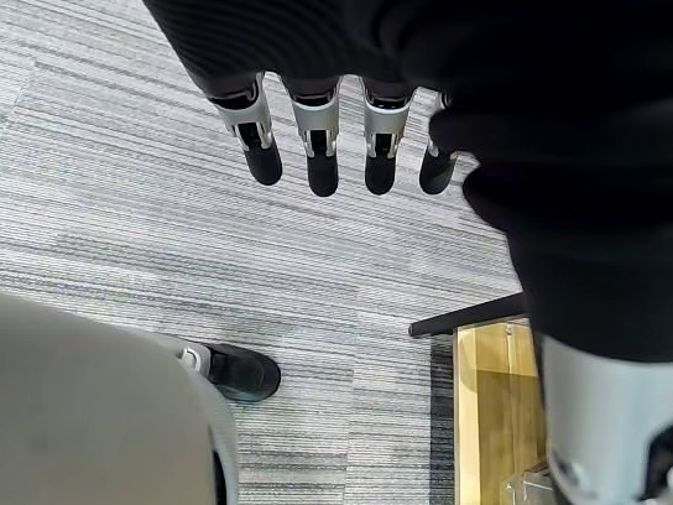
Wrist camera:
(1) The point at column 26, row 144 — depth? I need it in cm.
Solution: That's 56.7 cm.
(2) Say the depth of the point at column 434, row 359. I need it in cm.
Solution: Estimated at 66.8 cm.
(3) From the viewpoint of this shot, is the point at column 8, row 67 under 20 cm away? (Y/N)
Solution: N
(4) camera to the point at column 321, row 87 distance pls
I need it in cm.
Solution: Around 13.1 cm.
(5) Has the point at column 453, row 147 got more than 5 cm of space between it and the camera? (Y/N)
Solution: Y
